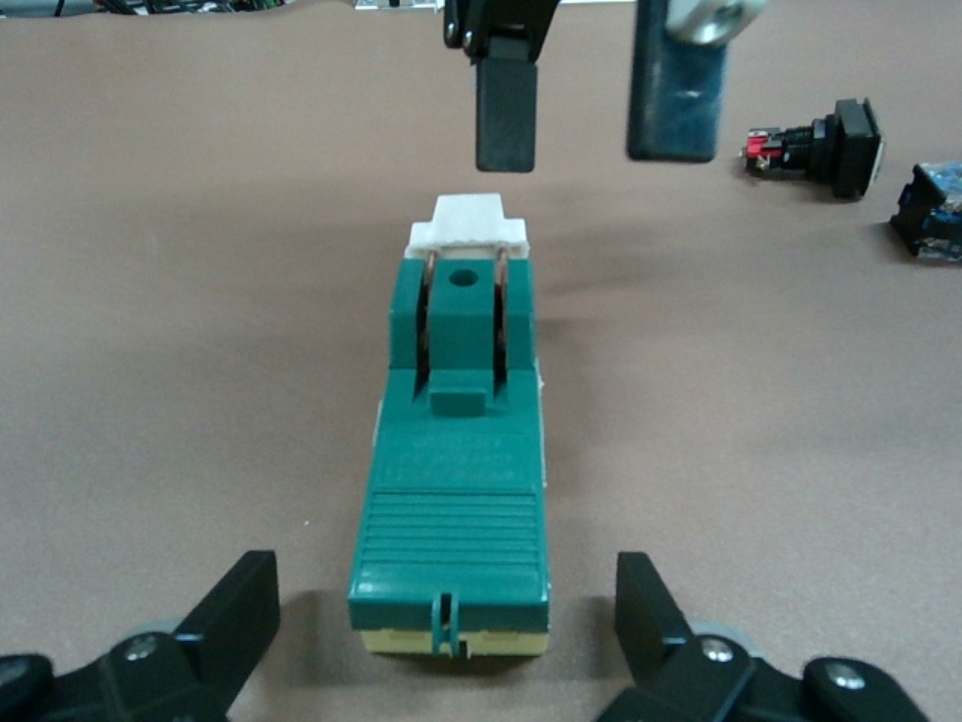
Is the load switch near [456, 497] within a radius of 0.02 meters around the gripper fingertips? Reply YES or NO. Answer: NO
